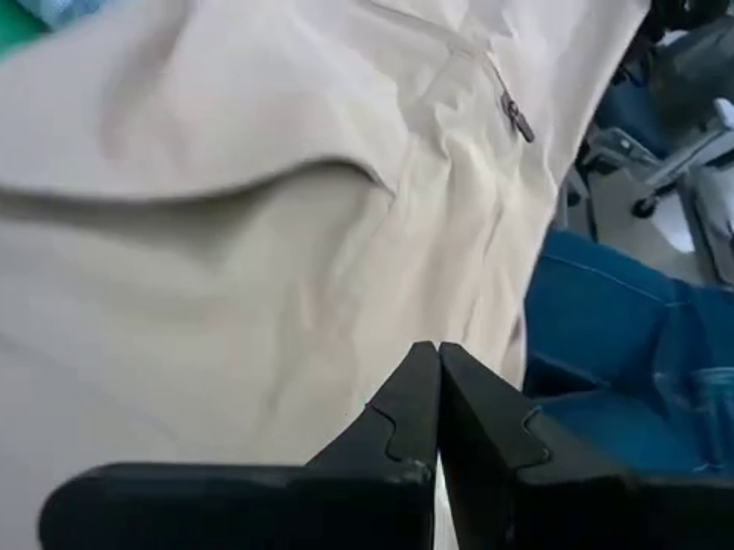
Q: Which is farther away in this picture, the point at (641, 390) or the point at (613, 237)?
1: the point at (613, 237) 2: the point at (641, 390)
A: 1
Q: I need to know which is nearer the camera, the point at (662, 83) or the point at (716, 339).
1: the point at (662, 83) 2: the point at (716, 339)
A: 2
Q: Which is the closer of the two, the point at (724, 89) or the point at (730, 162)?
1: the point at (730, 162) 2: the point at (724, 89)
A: 2
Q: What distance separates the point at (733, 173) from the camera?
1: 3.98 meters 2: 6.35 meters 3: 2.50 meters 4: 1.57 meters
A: 3
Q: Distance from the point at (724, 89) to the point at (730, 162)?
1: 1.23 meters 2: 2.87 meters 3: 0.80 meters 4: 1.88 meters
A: 3
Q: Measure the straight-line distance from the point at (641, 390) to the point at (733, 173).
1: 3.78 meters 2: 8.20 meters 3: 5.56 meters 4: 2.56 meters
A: 4
